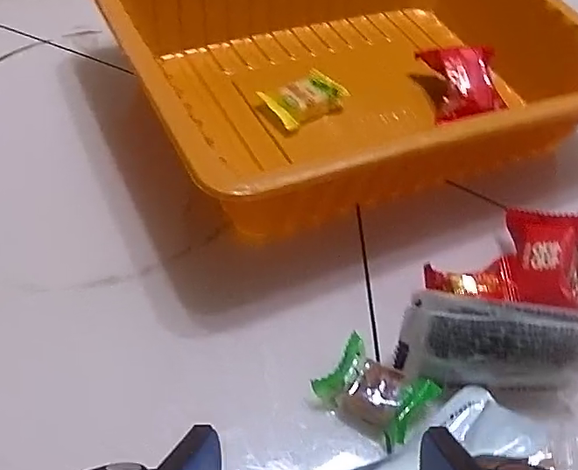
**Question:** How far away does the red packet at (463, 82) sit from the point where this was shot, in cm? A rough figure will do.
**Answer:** The camera sees the red packet at (463, 82) at a depth of 37 cm.

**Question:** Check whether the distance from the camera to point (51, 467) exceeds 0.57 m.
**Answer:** No.

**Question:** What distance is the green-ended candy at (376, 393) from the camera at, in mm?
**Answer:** Relative to the camera, the green-ended candy at (376, 393) sits at a depth of 250 mm.

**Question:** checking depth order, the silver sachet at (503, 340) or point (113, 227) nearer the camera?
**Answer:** In this photo, of the silver sachet at (503, 340) and point (113, 227), the one closer to the camera is the silver sachet at (503, 340).

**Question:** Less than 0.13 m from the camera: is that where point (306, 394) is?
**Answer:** No.

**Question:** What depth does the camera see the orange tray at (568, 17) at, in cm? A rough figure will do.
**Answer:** The orange tray at (568, 17) sits 37 cm from the camera.

